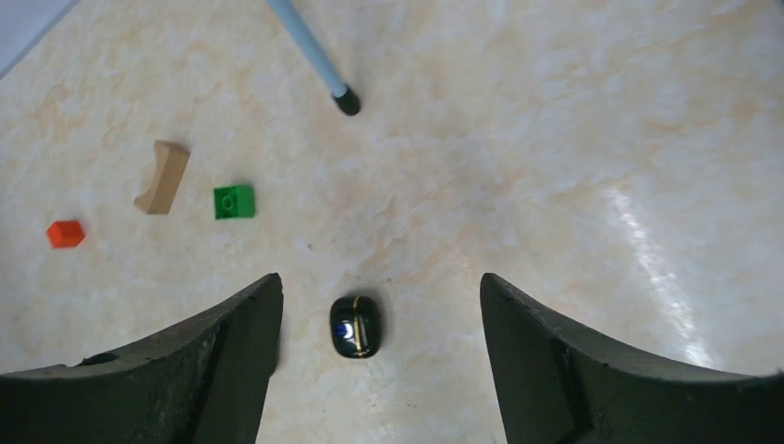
if the hand moves 120 mm straight ahead, does it still fall short of the green brick seen at (235,205) yes
Which way is the green brick seen at (235,205) from the fingertips, left or right, and how far, in mm? left 145
